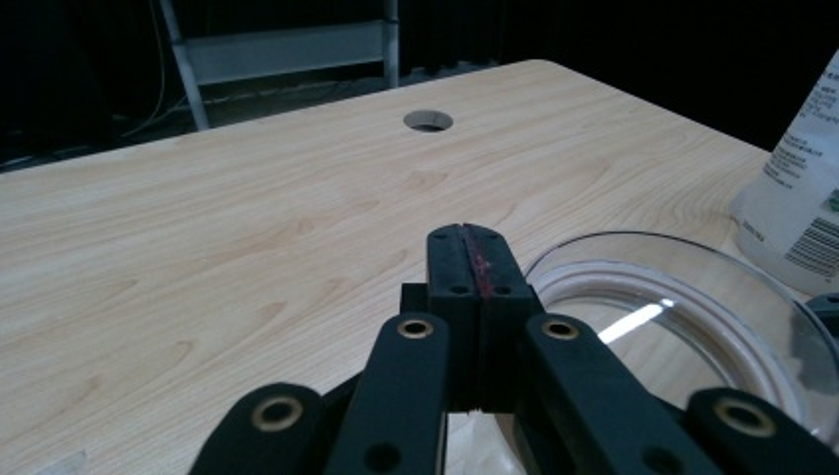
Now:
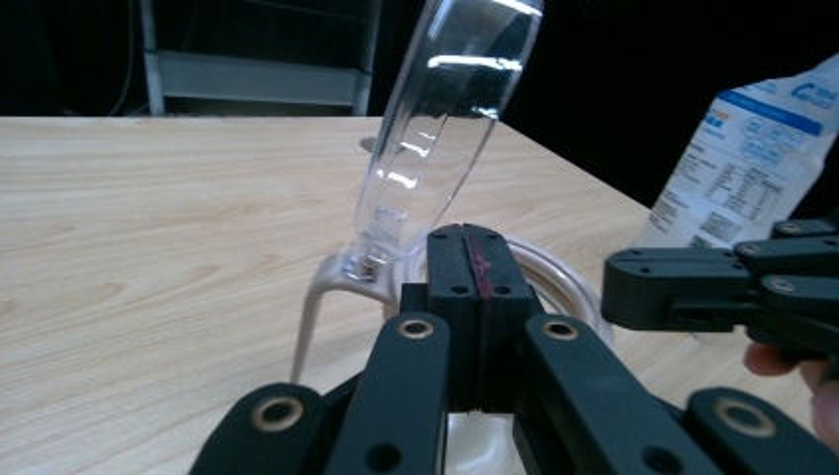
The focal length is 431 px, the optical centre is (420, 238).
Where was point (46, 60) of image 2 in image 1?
[86, 72]
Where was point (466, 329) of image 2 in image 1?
on the gripper
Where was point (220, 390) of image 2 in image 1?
hidden
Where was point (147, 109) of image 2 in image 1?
[186, 101]
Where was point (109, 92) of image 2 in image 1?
[149, 89]
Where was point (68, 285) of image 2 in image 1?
[142, 351]
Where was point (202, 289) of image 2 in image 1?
[272, 334]
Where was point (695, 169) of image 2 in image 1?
[832, 105]
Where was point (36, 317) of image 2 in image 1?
[119, 393]
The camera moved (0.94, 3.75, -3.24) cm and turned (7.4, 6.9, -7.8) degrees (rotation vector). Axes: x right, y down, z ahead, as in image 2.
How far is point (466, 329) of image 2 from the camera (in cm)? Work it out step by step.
Match in image 1: it moves with the camera, so can't triangulate
Depth by eye ≈ 8.2 cm
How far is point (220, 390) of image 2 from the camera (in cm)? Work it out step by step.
Match in image 1: hidden, so can't triangulate
Depth by eye ≈ 19.5 cm
